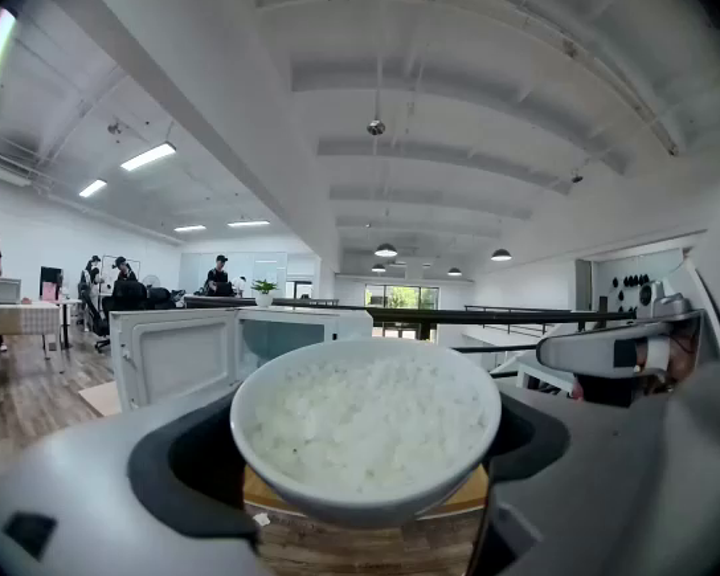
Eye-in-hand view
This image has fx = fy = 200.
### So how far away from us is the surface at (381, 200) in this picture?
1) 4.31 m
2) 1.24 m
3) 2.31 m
1

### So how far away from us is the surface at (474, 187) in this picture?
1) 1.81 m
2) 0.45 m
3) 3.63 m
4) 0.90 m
3

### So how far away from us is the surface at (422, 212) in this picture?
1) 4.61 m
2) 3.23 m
1

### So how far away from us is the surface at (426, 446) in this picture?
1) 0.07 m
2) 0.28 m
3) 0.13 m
1

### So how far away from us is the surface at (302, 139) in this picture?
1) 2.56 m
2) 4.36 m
1

